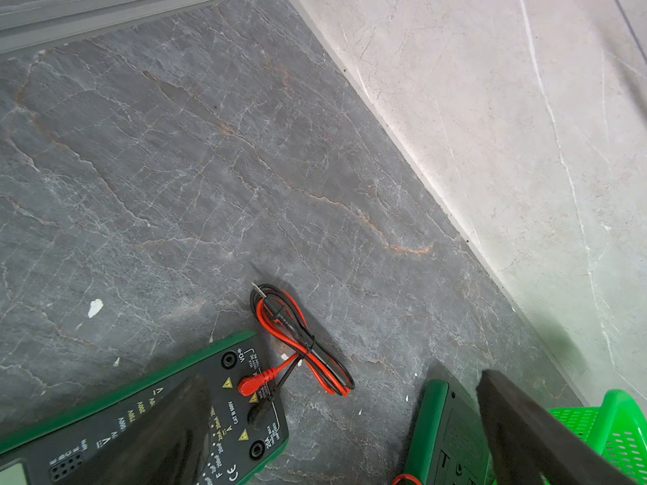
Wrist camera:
For the fingers to point right at the dark green multimeter @ (14, 468), the wrist-cam view says move down.
Moving straight along its axis, the tool tip reaches the level of the dark green multimeter @ (14, 468) after one centimetre.
The TCP must translate sideways to align with the dark green multimeter @ (14, 468), by fifteen centimetres to the left.
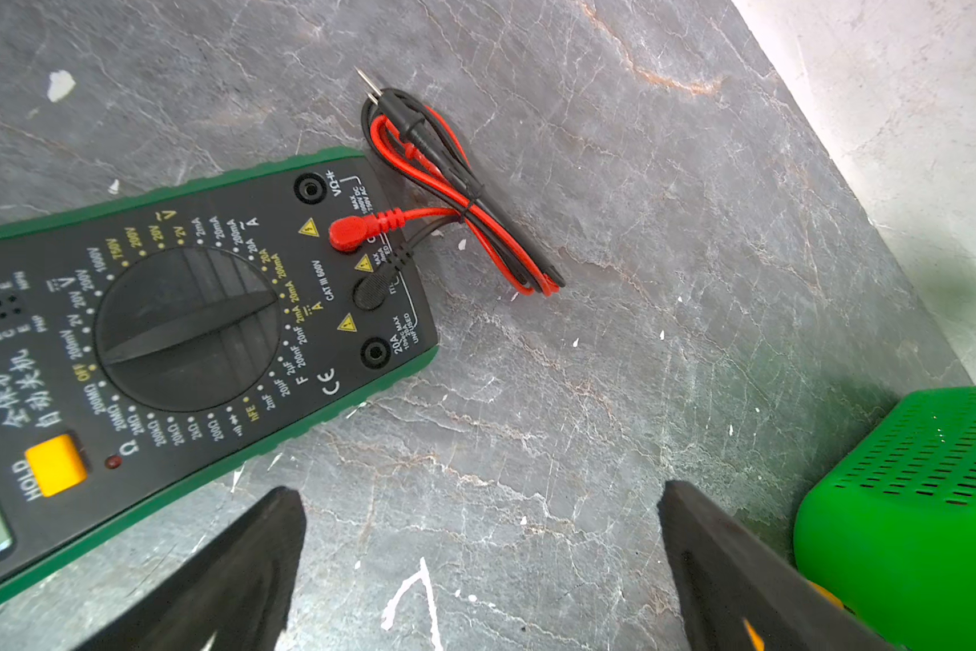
For the fingers to point right at the basket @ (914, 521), the wrist-cam view says move down.
Moving straight along its axis, the tool tip reaches the level of the basket after six centimetres.
The TCP must translate sideways to align with the basket, by twenty-one centimetres to the right.
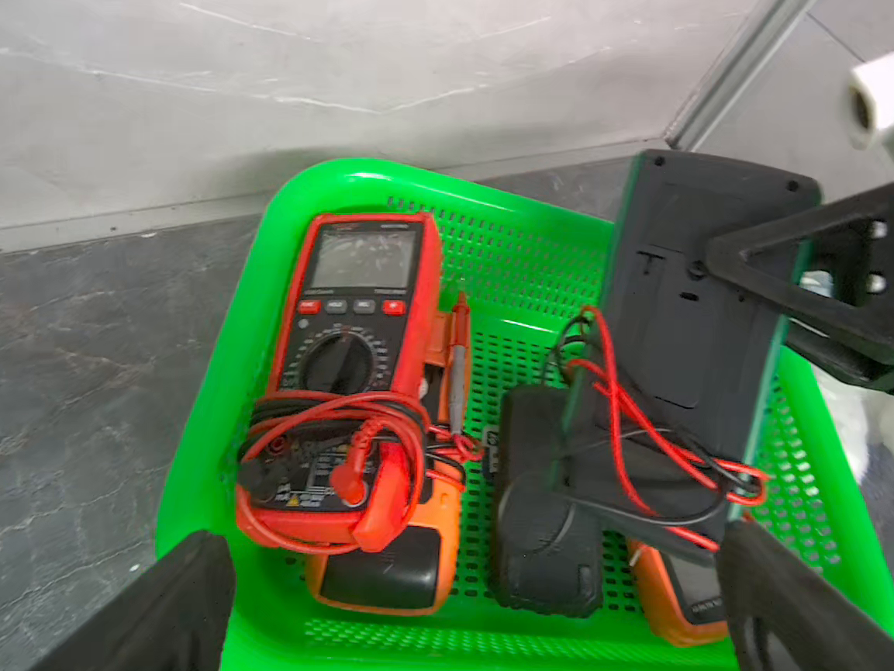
For the fingers to point right at the basket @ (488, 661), the wrist-cam view says move down.
Moving straight along its axis, the tool tip reaches the level of the basket after six centimetres.
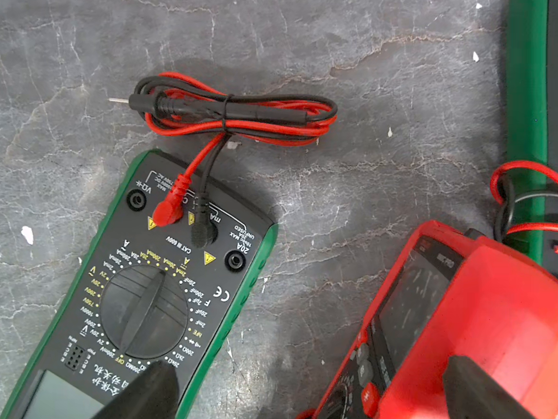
For the fingers to point right at the red meter, the wrist-cam view says move up.
Moving straight along its axis, the tool tip reaches the level of the dark green multimeter @ (157, 294) after six centimetres.
